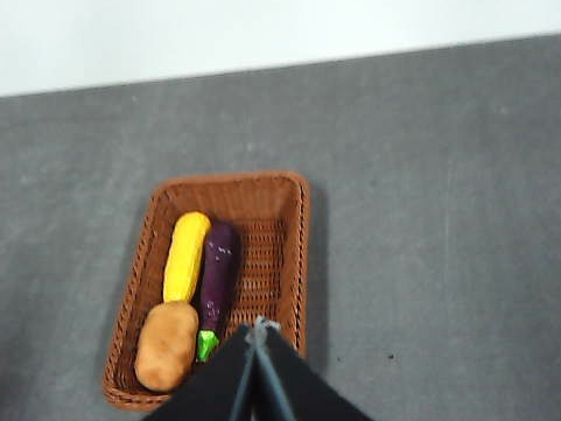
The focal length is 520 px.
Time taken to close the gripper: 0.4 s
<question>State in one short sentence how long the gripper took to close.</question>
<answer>The gripper took 0.4 s to close.</answer>
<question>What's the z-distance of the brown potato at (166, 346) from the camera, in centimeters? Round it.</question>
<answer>50</answer>
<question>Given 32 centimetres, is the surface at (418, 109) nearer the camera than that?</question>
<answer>no</answer>
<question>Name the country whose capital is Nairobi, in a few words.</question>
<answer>Kenya, in East Africa</answer>
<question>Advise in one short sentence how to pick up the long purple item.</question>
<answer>Grip it gently across its middle and lift it straight up.</answer>
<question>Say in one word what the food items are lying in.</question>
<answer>Basket</answer>
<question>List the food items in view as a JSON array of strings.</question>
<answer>["corn cob", "eggplant", "potato"]</answer>
